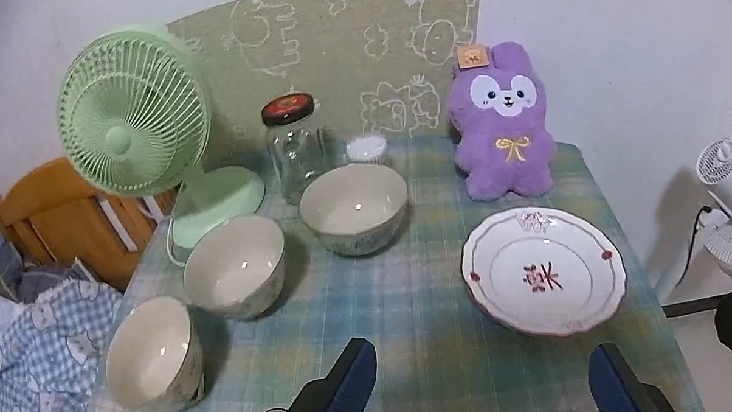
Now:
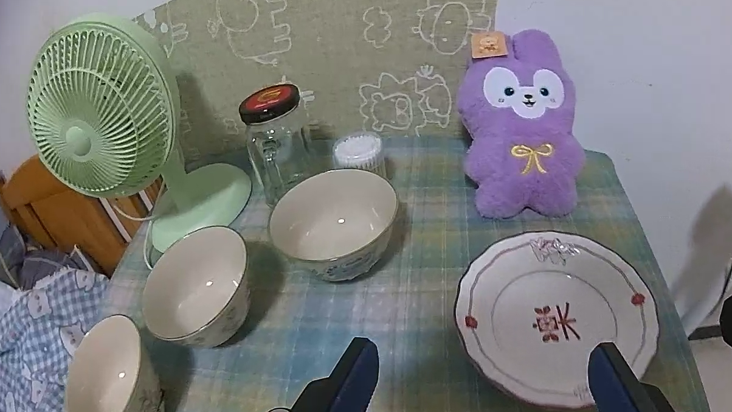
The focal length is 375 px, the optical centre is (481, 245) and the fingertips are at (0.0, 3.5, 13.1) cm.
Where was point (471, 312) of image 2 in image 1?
[474, 270]
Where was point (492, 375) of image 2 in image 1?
[496, 314]
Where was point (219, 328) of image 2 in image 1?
[264, 295]
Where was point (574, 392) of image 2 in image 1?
[563, 326]
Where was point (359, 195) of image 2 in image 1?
[373, 184]
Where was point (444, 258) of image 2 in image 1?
[445, 233]
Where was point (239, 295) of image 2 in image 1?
[280, 267]
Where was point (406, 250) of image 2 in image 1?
[412, 229]
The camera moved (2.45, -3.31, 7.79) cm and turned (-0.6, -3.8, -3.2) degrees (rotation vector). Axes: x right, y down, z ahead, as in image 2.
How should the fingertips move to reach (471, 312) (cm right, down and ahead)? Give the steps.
Match in image 1: (474, 270)
Lens distortion: small
Without the rotation = (474, 270) rotated by (0.6, 3.8, 3.2) degrees = (498, 266)
Shift in y = 266 - 312 = -46 px
Pixels from centre = 266 - 245 = 21 px
Depth = (focal length * move down - pixels from centre * move ahead) / shift = (375 * (-3.31) - 21 * 7.79) / (-46) = (-1241.25 - 163.59) / (-46) = -1404.84 / (-46) = 30.5 cm
Right of the camera = (x - centre x) * depth / focal length = (471 - 481) * 30.5 / 375 = -0.8 cm
Down from the camera = (y - centre y) * depth / focal length = (312 - 245) * 30.5 / 375 = 5.4 cm
From the fingertips = (right, down, depth) - fingertips = (-0.8, 5.4, 30.5) - (0.0, 3.5, 13.1) = (-0.8, 1.9, 17.4) cm
Between the fingers? no
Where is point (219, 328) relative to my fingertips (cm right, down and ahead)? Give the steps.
Match in image 1: (264, 295)
Lens distortion: too large to triangulate
Depth by eye ~ 24.3 cm
Right of the camera ~ -21.2 cm
Down from the camera ~ 6.7 cm
From the fingertips = (right, down, depth) - fingertips = (-21.2, 6.7, 24.3) - (0.0, 3.5, 13.1) = (-21.2, 3.2, 11.2) cm
Between the fingers? no
